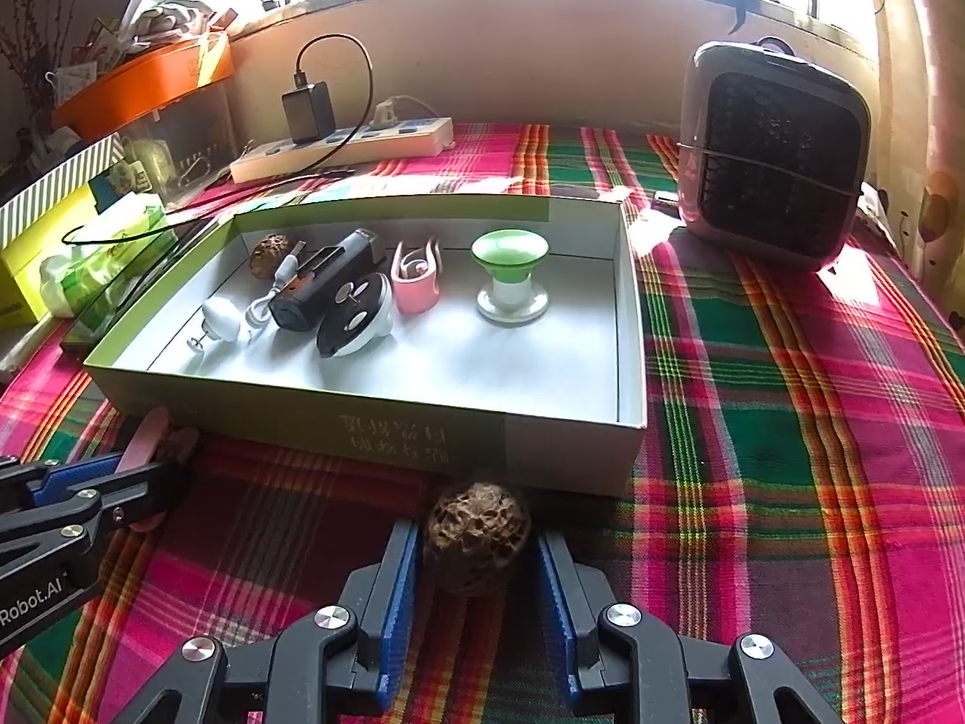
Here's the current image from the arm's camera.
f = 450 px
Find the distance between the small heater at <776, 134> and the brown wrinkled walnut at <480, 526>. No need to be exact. About 25 cm apart.
